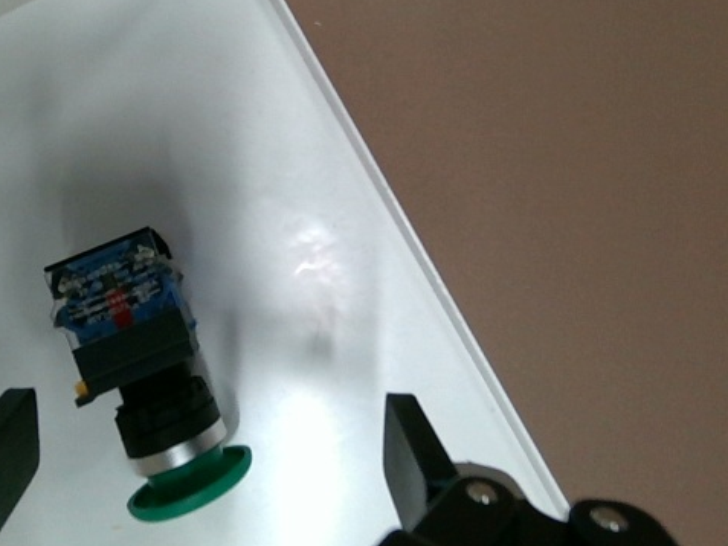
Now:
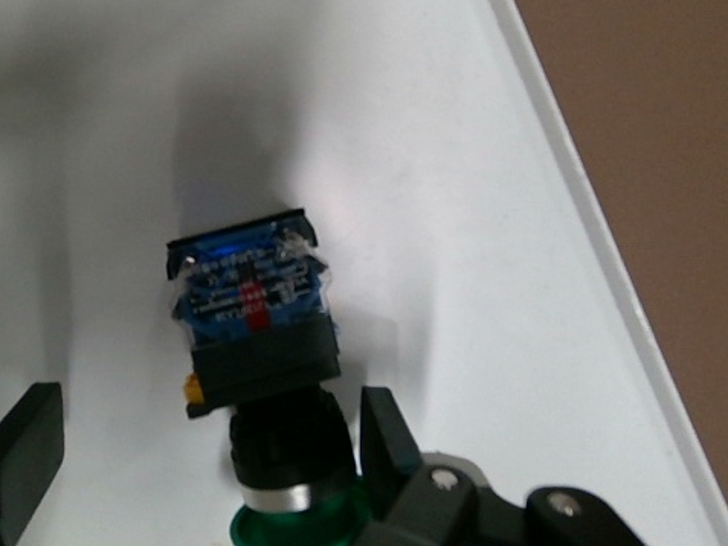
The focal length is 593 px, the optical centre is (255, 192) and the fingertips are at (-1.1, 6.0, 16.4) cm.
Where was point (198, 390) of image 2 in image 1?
[82, 382]
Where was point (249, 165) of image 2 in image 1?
[122, 197]
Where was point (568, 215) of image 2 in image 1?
[380, 217]
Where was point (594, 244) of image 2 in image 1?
[406, 239]
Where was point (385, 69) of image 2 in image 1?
[225, 113]
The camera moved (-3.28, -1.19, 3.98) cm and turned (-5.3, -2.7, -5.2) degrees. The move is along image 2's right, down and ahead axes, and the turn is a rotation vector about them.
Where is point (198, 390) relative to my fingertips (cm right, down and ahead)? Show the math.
In image 1: (82, 382)
Lens distortion: small
With the camera's turn undone = (82, 382) rotated by (5.3, 2.7, 5.2) degrees = (102, 307)
Parallax in x = 102 − 198 = -96 px
Pixels from centre = 102 − 255 = -153 px
Depth = (focal length × move right − pixels from centre × move ahead) ÷ parallax = (593 × (-3.28) − (-153) × 3.98) ÷ (-96) = (-1945.04 − (-608.94)) ÷ (-96) = -1336.1 ÷ (-96) = 13.9 cm
Right of the camera = (x − centre x) × depth ÷ focal length = (198 − 255) × 13.9 ÷ 593 = -1.3 cm
Down from the camera = (y − centre y) × depth ÷ focal length = (390 − 192) × 13.9 ÷ 593 = 4.6 cm
From the fingertips = (right, down, depth) − fingertips = (-1.3, 4.6, 13.9) − (-1.1, 6.0, 16.4) = (-0.2, -1.4, -2.5) cm
Between the fingers? maybe
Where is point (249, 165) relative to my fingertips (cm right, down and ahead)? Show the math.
In image 1: (122, 197)
Lens distortion: small
With the camera's turn undone = (122, 197) rotated by (5.3, 2.7, 5.2) degrees = (153, 132)
Parallax in x = 153 − 249 = -96 px
Pixels from centre = 153 − 255 = -102 px
Depth = (focal length × move right − pixels from centre × move ahead) ÷ parallax = (593 × (-3.28) − (-102) × 3.98) ÷ (-96) = (-1945.04 − (-405.96)) ÷ (-96) = -1539.08 ÷ (-96) = 16.0 cm
Right of the camera = (x − centre x) × depth ÷ focal length = (249 − 255) × 16.0 ÷ 593 = -0.2 cm
Down from the camera = (y − centre y) × depth ÷ focal length = (165 − 192) × 16.0 ÷ 593 = -0.7 cm
From the fingertips = (right, down, depth) − fingertips = (-0.2, -0.7, 16.0) − (-1.1, 6.0, 16.4) = (0.9, -6.7, -0.4) cm
Between the fingers? no
